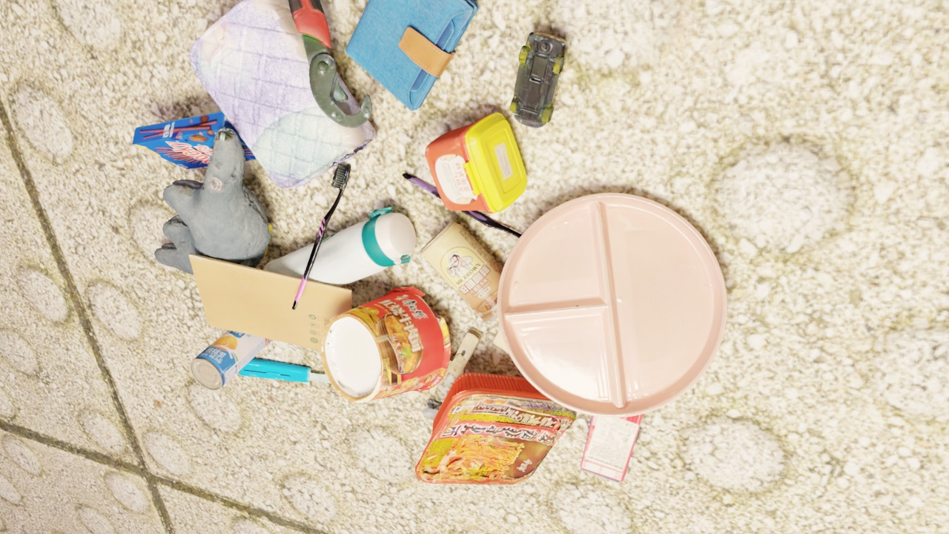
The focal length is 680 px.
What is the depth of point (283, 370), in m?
1.03
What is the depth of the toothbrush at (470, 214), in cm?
77.4
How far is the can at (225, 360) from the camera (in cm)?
96.2
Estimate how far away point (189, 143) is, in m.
0.82
